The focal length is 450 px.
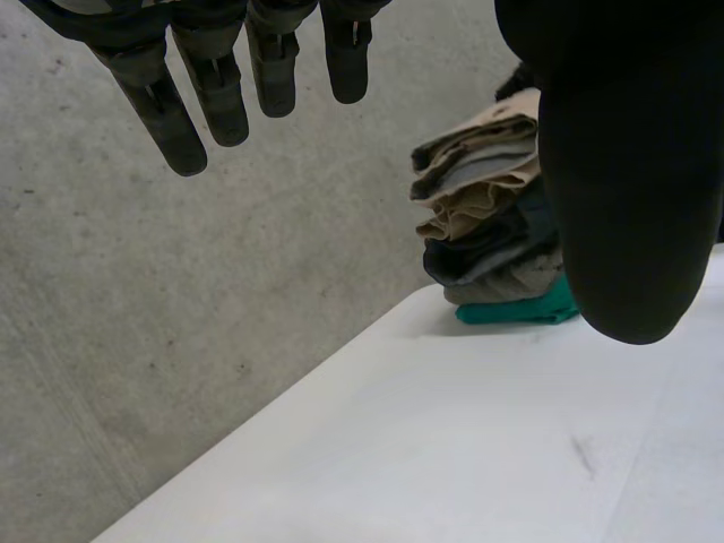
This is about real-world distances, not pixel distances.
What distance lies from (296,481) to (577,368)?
1.048 feet

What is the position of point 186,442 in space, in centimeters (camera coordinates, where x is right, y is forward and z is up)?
(-25.7, 64.2, -24.4)

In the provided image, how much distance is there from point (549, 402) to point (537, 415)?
0.86 inches

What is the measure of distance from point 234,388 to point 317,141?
0.48 metres

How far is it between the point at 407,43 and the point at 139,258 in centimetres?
80.1

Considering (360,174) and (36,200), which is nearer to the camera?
(36,200)

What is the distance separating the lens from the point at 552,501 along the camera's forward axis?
0.32m

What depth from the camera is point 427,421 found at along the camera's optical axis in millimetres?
479

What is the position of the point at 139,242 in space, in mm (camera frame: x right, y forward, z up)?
(-319, 632, 47)

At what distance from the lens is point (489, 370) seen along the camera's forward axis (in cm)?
52.4

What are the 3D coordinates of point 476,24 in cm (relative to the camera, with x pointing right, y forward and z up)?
(32.3, 125.3, 71.4)

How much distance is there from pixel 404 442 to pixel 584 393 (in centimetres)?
18.3

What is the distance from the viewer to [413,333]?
2.420ft

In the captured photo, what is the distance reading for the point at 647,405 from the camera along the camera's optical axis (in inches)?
14.47

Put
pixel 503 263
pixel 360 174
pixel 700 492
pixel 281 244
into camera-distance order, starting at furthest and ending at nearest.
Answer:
pixel 360 174, pixel 281 244, pixel 503 263, pixel 700 492

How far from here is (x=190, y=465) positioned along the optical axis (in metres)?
0.64

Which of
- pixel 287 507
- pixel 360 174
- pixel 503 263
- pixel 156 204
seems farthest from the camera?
pixel 360 174

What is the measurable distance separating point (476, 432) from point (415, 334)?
1.003 feet

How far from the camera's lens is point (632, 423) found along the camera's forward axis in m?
0.36

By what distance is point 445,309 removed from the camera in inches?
30.59

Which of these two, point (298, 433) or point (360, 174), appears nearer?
point (298, 433)

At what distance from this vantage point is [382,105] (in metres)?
0.98

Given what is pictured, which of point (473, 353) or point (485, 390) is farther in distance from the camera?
point (473, 353)
